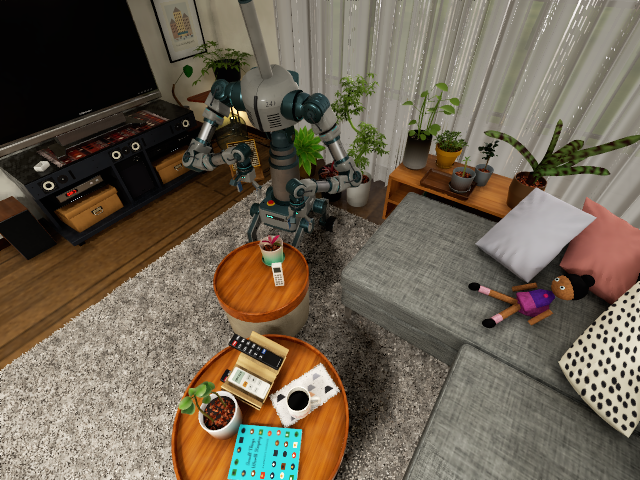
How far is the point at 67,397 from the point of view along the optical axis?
4.831ft

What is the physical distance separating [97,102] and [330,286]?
75.03 inches

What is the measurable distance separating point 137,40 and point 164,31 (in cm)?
46.0

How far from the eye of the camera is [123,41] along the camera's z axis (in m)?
2.032

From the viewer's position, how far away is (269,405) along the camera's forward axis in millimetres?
1118

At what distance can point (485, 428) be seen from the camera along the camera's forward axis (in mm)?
1005

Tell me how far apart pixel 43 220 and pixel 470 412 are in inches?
113.42

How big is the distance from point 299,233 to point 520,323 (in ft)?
3.678

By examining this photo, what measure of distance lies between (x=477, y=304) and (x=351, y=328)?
649 millimetres

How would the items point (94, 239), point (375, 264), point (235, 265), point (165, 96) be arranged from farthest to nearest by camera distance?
point (165, 96)
point (94, 239)
point (235, 265)
point (375, 264)

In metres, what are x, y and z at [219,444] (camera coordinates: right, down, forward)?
(-0.328, 0.668, 1.036)

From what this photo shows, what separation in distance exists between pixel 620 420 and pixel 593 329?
26.9 centimetres

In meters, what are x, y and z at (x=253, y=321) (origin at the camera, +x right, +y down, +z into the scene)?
(-0.301, 0.368, 1.435)

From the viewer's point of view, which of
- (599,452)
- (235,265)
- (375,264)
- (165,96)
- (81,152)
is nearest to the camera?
(599,452)

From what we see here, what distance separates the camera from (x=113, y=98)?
211.6 cm

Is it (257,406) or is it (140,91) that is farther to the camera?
(140,91)

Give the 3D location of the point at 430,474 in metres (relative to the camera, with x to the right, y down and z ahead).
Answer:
(0.322, 0.684, 0.926)

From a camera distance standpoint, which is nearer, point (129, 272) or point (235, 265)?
point (235, 265)

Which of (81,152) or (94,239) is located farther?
(94,239)

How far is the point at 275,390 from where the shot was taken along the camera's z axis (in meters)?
1.153

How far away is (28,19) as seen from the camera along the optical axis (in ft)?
5.416

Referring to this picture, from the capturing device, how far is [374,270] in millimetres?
1471

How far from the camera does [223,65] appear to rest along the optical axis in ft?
8.605
